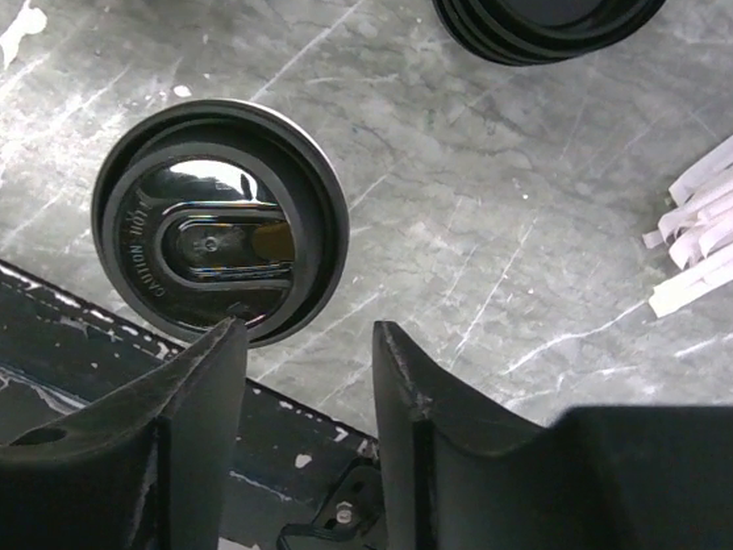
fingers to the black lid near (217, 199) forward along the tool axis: 49 mm
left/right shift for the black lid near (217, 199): 30 mm to the left
